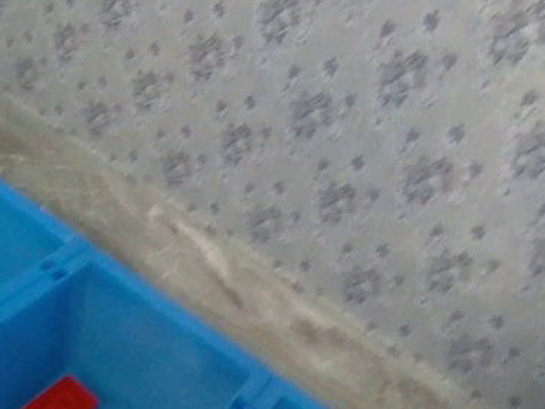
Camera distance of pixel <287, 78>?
Approx. 52.3 cm.
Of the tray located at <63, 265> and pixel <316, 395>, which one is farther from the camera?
Pixel <316, 395>.
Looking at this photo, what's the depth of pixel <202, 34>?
Approx. 54.6 cm.
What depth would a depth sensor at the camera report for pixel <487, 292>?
Approx. 51.3 cm.
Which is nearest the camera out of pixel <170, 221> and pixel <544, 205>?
Pixel <544, 205>.
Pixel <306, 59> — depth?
Approx. 50.8 cm.
